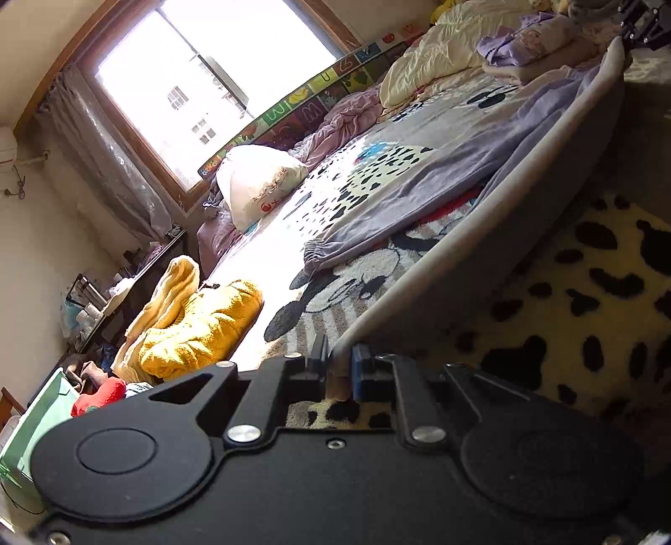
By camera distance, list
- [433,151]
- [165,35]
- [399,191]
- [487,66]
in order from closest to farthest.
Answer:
[399,191] < [433,151] < [487,66] < [165,35]

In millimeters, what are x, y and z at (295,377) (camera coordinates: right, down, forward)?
(-14, 36, 99)

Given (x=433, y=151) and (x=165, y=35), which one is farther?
(x=165, y=35)

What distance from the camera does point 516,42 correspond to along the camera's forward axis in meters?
0.419

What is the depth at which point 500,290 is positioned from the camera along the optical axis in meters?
0.185

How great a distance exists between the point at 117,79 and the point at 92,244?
1182mm

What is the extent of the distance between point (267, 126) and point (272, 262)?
1380mm

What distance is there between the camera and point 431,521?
0.121ft

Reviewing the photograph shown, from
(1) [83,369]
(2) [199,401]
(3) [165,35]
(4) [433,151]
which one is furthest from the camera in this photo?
(3) [165,35]

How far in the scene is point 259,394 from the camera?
76 millimetres

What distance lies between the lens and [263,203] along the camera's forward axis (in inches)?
46.25

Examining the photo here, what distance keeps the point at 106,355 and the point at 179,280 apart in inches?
33.86

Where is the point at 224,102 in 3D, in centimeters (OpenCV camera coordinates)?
(-70.2, -104.7, 165.9)

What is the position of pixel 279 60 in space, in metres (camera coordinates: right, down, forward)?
(-0.358, -1.315, 1.613)

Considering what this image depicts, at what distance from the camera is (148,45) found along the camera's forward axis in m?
1.386

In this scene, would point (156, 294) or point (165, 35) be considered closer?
point (156, 294)

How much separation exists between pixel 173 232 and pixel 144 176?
425mm

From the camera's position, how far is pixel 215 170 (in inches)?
66.95

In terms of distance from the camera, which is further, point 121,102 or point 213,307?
point 121,102

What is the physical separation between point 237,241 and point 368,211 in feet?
2.855

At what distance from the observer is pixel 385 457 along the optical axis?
5.4 cm

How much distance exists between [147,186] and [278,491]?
6.690 ft

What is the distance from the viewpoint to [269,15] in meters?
1.471
